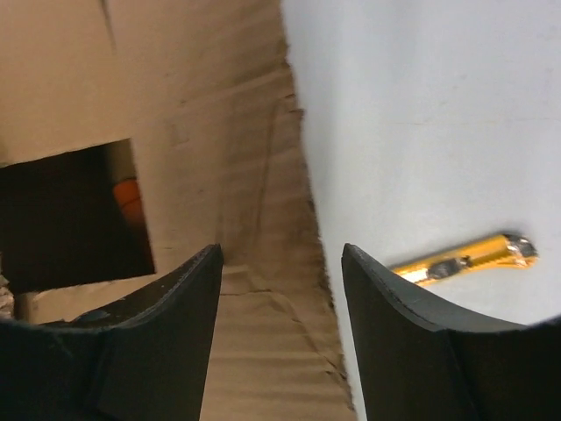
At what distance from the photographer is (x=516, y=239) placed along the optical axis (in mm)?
305

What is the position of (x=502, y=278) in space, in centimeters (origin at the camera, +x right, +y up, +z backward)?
(20.0, -6.6, -31.1)

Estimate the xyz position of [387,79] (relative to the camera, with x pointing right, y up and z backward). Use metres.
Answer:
(0.094, 0.115, -0.314)

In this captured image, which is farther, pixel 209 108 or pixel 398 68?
pixel 398 68

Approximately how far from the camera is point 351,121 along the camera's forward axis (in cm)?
32.2

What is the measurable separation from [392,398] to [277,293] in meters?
0.06

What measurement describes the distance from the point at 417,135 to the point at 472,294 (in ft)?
0.51

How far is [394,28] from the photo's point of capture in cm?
31.0

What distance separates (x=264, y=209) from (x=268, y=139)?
27 millimetres

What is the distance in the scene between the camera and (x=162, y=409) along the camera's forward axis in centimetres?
8.4

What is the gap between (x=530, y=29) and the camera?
29.0 cm

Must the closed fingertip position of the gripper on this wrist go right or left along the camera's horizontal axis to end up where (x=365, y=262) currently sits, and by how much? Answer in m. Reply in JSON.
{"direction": "right", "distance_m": 0.029}

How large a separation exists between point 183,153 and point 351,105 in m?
0.21

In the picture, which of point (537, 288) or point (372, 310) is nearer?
point (372, 310)

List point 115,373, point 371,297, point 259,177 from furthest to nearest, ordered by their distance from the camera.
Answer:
point 259,177 → point 371,297 → point 115,373

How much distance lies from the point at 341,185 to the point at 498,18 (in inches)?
7.58

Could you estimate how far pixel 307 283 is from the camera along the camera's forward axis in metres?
0.13

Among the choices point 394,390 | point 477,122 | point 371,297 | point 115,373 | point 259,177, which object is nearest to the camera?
point 115,373

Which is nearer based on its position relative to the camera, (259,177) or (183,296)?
(183,296)

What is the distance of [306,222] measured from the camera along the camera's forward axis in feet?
0.43

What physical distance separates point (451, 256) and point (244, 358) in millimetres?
246

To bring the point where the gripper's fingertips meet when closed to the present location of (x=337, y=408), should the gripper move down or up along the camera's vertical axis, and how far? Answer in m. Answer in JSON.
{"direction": "down", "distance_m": 0.059}

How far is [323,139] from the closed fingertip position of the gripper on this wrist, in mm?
199

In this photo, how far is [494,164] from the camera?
304 millimetres

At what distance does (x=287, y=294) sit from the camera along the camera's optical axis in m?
0.14

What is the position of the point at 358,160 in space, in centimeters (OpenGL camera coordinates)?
(7.0, 4.3, -32.2)

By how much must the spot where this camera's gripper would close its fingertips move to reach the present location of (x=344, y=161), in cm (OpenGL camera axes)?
(5.8, 5.9, -17.5)
